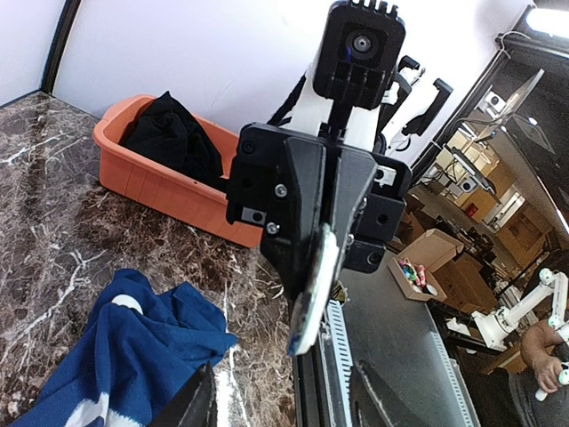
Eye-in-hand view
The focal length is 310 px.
How far would I have to move to get from the point at <386, 302> to the point at <96, 269> in a straight line in centimetres?
=> My estimate is 62.9 cm.
How far back from the lens is the point at <126, 365> in centimetres?
=> Around 24.4 cm.
Quick sanity check: the point at <414, 306> more than 30 cm out from the camera?
=> Yes.
Say which is nearer to the lens: the point at <96, 269> or the point at <258, 21>.
=> The point at <96, 269> is nearer.
